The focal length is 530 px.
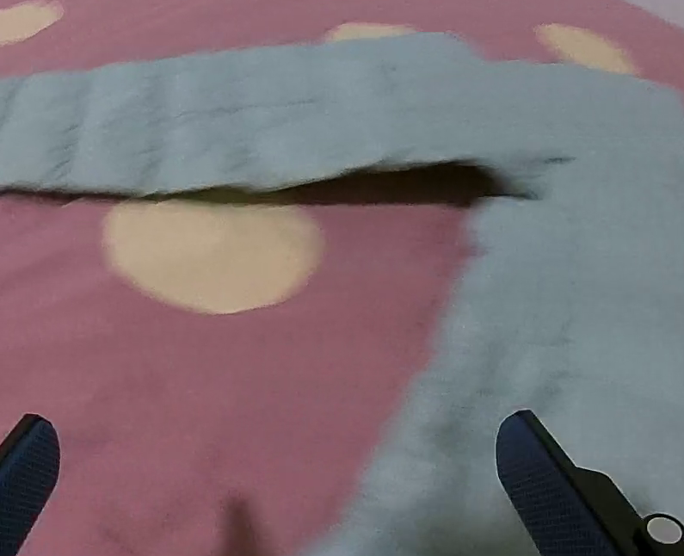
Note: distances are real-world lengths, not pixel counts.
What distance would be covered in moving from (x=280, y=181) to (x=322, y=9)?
0.875 ft

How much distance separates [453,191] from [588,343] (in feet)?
0.397

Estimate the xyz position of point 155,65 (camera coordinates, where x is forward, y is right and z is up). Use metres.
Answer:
(0.335, -0.128, 0.150)

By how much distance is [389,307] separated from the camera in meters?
0.240

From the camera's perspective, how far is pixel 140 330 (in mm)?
214

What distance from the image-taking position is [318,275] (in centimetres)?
24.6

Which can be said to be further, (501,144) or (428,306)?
(501,144)

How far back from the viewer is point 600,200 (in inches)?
11.30

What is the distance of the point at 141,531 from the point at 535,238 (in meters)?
0.216

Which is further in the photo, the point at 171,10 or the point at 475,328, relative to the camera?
the point at 171,10

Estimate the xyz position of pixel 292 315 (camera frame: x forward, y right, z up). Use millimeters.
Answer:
(230, -22, -16)

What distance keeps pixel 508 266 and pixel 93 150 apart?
232 millimetres

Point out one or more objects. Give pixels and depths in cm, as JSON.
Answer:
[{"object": "bed", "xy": [21, 387], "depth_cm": 18.5}, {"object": "jacket", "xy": [668, 317], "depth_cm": 23.4}]

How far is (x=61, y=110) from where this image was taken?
0.958 feet

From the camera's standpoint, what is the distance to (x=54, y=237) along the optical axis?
239 mm

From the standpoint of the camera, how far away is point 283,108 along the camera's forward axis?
315 millimetres

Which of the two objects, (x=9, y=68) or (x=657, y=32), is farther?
(x=657, y=32)

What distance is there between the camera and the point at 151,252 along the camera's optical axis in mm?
241
